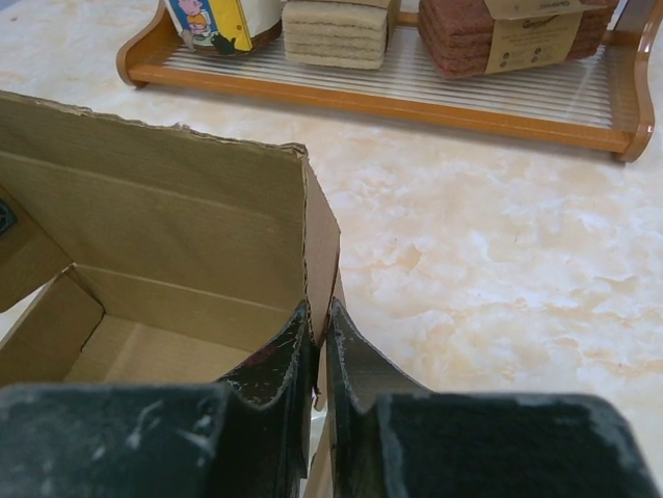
Input: Seen from the camera, which is farther off, the spot at pixel (658, 272) or the spot at pixel (283, 254)?
Output: the spot at pixel (658, 272)
Input: Seen from the camera, which is farther off, the spot at pixel (404, 332) or the spot at pixel (255, 288)?
Output: the spot at pixel (404, 332)
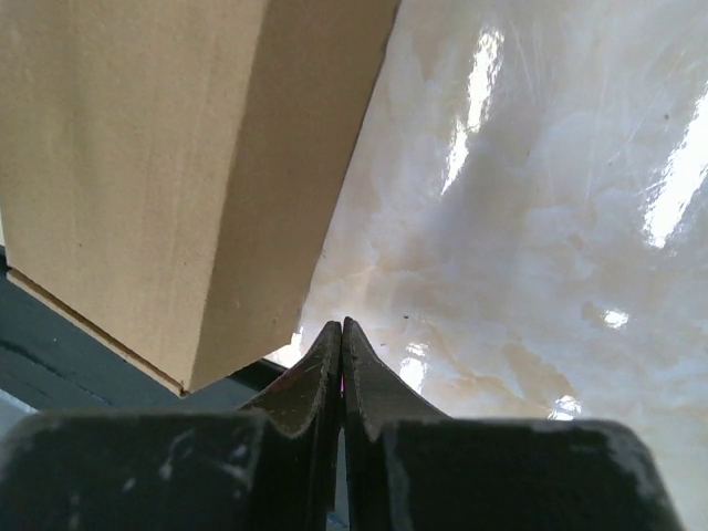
Input: Seen from the camera, which is farther off, the spot at pixel (145, 370) or the spot at pixel (641, 352)?
Output: the spot at pixel (145, 370)
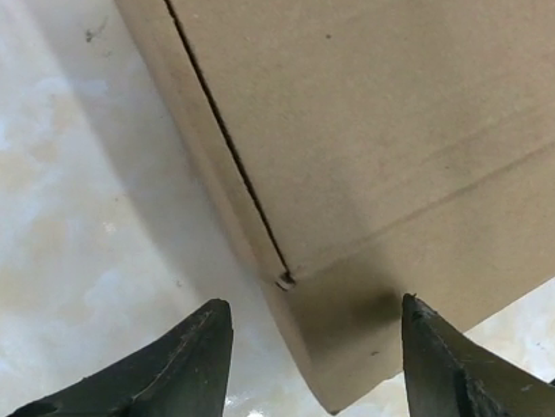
Input: Seen from the camera, which is farther off, the spot at pixel (78, 21) or the spot at pixel (175, 382)?
Output: the spot at pixel (78, 21)
